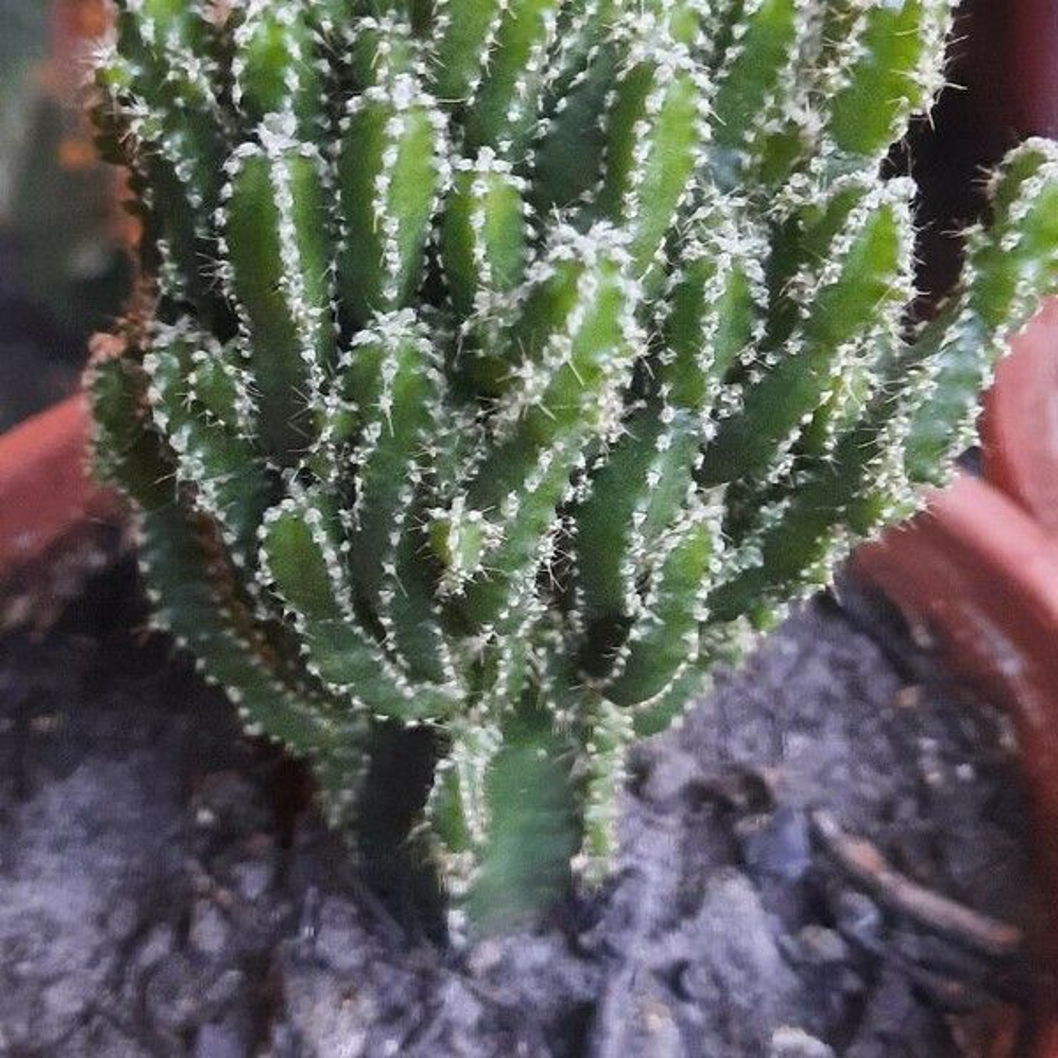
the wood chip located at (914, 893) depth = 254mm.
